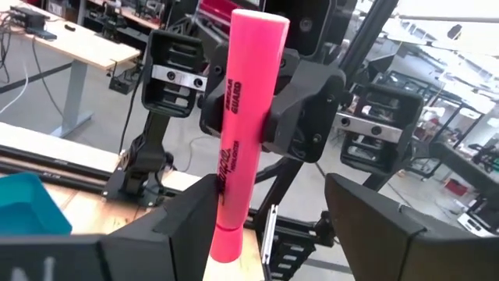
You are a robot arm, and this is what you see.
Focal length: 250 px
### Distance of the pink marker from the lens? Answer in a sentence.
The pink marker sits about 3 in away.

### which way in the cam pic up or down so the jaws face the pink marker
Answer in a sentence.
That's a move up.

